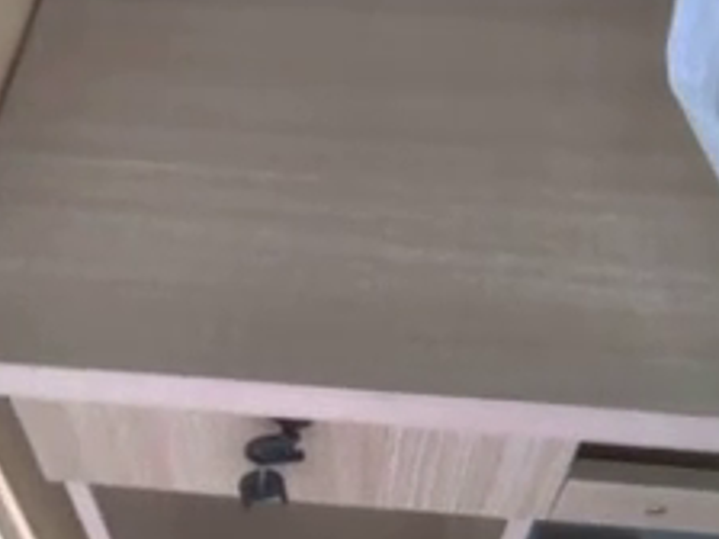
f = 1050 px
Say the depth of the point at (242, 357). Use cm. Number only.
48.1
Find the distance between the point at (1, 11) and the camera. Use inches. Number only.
22.9
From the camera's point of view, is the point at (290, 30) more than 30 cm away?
yes
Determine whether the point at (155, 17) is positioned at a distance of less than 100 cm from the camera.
yes
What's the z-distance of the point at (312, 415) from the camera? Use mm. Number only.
484
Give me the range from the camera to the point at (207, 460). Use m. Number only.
0.542
